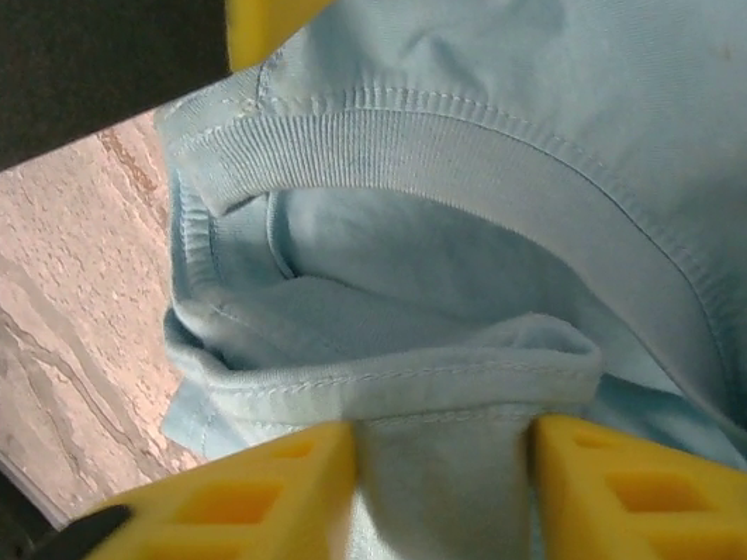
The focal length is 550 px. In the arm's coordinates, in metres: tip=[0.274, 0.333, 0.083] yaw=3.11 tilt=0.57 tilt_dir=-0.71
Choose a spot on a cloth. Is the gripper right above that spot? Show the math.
Cloth: at (508, 193)
Spot straight below the gripper: (442, 443)
Gap right in the image ≈ 0.000 m
Gap up in the image ≈ 0.042 m
Image right, in the arm's axes = (cos(yaw), sin(yaw)) = (cos(3.11), sin(3.11)) = (-1.000, 0.032)
Image up, in the arm's axes = (-sin(yaw), cos(yaw)) = (-0.032, -1.000)
Move = gap right × image right + gap up × image up = 0.000 × (-1.000, 0.032) + 0.042 × (-0.032, -1.000) = (-0.001, -0.042) m
Goal = tip + move = (0.274, 0.333) + (-0.001, -0.042) = (0.273, 0.291) m
Length of the move = √((-0.001)² + (-0.042)²) = 0.042 m
Lined up (within 0.02 m)? 0.042 ≥ 0.02, so no
